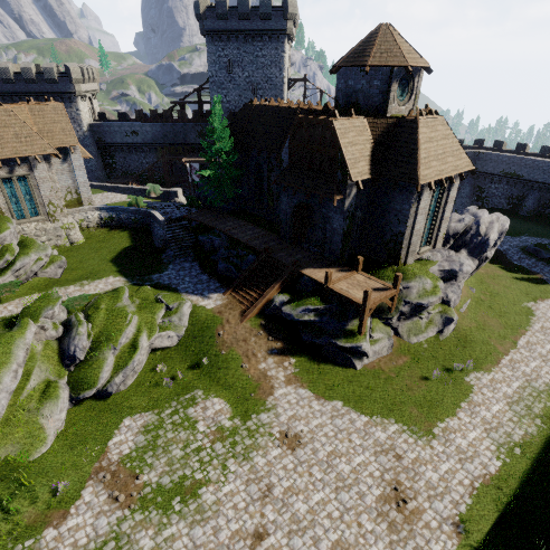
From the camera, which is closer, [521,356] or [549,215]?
[521,356]

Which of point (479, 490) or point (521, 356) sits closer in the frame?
point (479, 490)

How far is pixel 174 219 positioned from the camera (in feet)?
113

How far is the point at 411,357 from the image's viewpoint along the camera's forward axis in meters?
22.7

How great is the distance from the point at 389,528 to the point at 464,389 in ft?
32.4

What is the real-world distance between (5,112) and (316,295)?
90.9 feet

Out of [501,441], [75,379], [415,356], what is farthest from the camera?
[415,356]

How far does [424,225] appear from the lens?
82.6ft

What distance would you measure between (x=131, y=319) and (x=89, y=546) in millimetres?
11723

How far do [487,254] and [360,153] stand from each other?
14123 millimetres

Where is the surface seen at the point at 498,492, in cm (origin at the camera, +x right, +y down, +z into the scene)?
(970, 950, 1504)

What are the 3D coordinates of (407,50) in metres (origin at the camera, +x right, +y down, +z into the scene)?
(8.24, -13.87, 23.55)

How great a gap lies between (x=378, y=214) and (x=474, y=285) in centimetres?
1128

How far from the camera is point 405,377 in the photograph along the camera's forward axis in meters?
21.2

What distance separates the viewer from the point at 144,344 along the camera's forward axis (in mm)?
21154

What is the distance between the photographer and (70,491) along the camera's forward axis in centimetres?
1460

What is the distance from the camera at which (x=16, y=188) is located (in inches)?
1147

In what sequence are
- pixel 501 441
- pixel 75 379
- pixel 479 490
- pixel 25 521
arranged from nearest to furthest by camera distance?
pixel 25 521, pixel 479 490, pixel 501 441, pixel 75 379

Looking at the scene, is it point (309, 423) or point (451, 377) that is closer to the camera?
point (309, 423)

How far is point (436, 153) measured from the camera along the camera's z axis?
2323cm

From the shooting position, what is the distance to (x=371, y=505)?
14.4m

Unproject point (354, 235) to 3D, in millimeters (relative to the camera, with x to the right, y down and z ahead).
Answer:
(5547, -2670, 25269)

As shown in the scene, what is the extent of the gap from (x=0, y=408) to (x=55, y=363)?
3.97 metres
